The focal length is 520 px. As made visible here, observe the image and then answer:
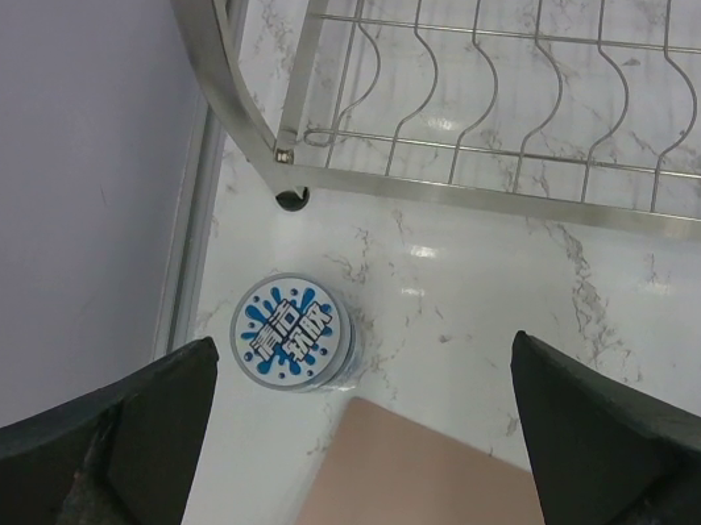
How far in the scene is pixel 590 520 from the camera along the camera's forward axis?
0.303 ft

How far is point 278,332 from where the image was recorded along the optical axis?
0.276 meters

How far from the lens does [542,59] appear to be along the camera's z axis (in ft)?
1.214

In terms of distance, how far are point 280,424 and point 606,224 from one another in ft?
0.806

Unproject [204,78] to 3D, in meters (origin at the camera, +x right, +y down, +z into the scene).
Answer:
(-0.064, -0.082, 0.233)

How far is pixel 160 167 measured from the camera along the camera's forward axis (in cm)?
41.0

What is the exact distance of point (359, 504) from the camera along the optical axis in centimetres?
30.8

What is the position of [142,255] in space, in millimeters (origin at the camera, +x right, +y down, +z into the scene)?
(-155, -5, 392)

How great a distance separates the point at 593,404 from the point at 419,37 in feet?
1.159

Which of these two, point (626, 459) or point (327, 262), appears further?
point (327, 262)

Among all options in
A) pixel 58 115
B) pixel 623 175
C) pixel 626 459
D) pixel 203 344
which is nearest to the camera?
pixel 626 459

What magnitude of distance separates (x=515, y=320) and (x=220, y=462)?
212mm

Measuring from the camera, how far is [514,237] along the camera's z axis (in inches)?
13.39

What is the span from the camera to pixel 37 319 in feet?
0.968

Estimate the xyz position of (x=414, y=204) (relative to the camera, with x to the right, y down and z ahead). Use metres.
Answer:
(0.044, -0.040, 0.356)

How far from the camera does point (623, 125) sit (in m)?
0.348

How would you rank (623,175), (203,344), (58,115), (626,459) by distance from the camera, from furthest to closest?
(623,175) > (58,115) > (203,344) > (626,459)

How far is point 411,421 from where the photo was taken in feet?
1.042

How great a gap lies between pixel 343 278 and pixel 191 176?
171 mm

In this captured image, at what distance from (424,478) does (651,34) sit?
0.342 m

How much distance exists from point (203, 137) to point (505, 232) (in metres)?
0.265

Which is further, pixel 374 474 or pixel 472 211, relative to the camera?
pixel 472 211

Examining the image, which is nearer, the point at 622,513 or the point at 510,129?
the point at 622,513
